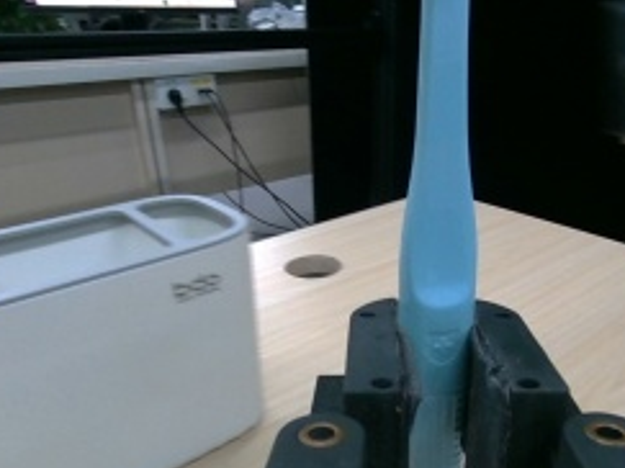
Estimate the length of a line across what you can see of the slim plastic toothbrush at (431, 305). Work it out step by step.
True size ≈ 1.2 cm
Endpoints: (399, 305), (471, 306)
Apparent size = √((471 − 399)² + (306 − 305)²) = 72 px
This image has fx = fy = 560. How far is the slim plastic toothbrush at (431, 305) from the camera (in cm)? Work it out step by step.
Distance = focal length × true size / apparent size = 560 × 1.2 / 72 = 9.3 cm
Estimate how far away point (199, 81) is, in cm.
147.3
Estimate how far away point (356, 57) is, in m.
1.348
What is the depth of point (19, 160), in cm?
131.9
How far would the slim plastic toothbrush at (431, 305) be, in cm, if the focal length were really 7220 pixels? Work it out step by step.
Distance = focal length × true size / apparent size = 7220 × 1.2 / 72 = 120.3 cm
